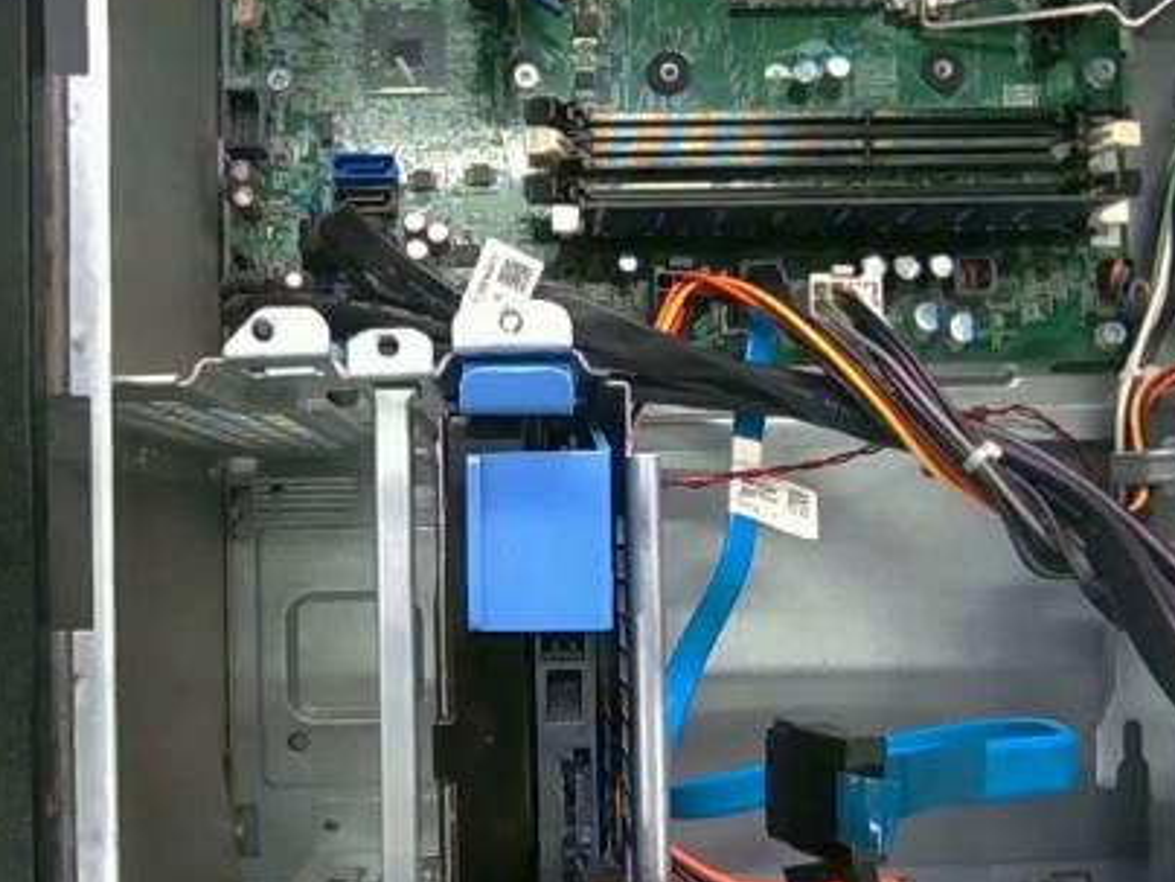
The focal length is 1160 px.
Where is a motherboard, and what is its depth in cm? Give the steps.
Location: (606, 33)
Edges: (228, 80), (1124, 80)
Span in the image = 1124 − 228 = 896 px
Actual span ≈ 24.5 cm
Distance = focal length × actual span / span in the image = 1160 × 24.5 / 896 = 31.7 cm
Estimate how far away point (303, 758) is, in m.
0.320
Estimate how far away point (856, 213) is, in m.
0.290
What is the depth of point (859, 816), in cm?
19.7
